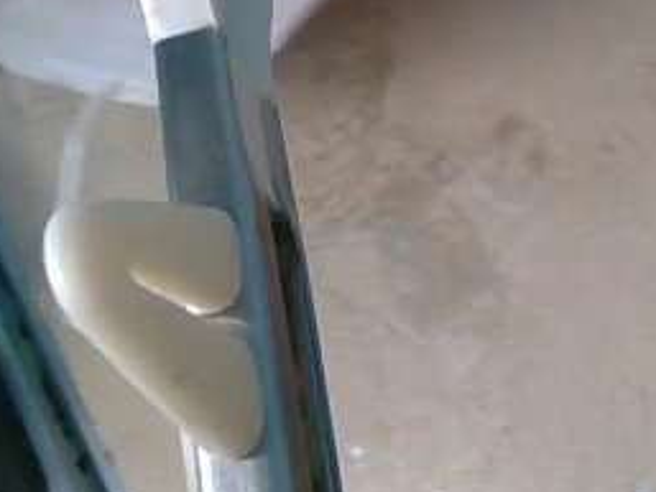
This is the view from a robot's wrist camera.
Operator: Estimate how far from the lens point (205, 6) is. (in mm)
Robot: Depth: 95 mm.
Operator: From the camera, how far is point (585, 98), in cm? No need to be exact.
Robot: Around 36 cm.
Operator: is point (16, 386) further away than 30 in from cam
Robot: No
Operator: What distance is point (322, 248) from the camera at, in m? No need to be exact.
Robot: Approximately 0.41 m.
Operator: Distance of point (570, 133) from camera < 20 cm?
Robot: No
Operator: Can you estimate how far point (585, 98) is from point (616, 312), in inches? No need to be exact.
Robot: roughly 3 in
